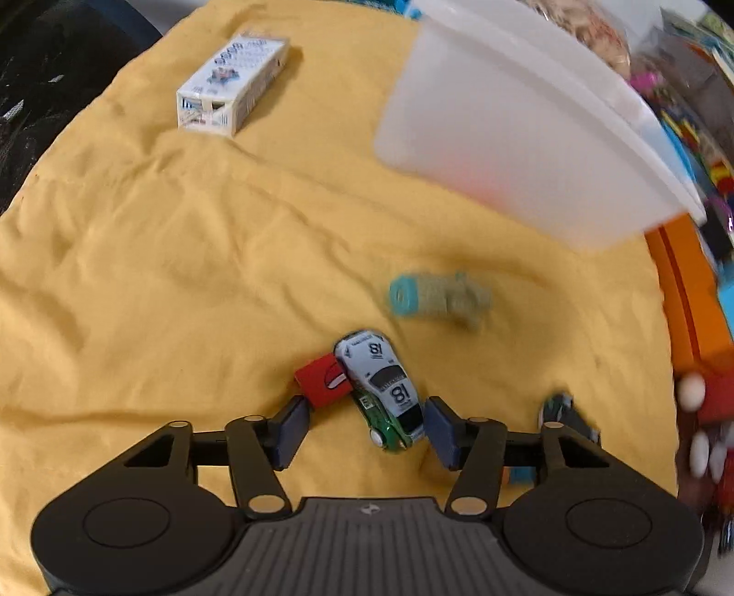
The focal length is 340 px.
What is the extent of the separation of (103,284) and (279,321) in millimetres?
100

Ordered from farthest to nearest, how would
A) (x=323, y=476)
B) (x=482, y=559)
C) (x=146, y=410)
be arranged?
(x=323, y=476) > (x=146, y=410) > (x=482, y=559)

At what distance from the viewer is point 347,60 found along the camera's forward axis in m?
0.259

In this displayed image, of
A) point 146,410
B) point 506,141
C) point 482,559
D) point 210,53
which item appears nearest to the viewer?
point 482,559

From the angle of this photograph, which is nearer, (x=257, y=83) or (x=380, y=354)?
(x=380, y=354)

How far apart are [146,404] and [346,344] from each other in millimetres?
98

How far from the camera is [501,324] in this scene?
0.684 feet

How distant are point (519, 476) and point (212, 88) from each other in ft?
1.008

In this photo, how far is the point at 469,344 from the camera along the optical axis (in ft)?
0.648

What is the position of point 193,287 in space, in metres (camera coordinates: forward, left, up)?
(0.154, 0.086, 0.019)

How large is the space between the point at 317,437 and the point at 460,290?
110mm

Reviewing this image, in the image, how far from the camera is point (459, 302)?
0.609ft

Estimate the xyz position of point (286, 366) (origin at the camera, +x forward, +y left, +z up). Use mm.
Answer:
(158, 38, -19)

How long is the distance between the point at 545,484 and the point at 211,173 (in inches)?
8.59

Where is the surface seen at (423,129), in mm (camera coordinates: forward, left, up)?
(198, -37, 130)

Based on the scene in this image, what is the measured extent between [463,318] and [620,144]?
0.157 meters

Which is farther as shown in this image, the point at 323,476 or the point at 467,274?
the point at 467,274

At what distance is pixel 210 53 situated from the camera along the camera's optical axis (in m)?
0.207

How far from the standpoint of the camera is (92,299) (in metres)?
0.133

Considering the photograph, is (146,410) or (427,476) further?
(427,476)

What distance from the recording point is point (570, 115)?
0.477ft

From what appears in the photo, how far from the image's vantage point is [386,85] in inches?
10.35

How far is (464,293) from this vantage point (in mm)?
188
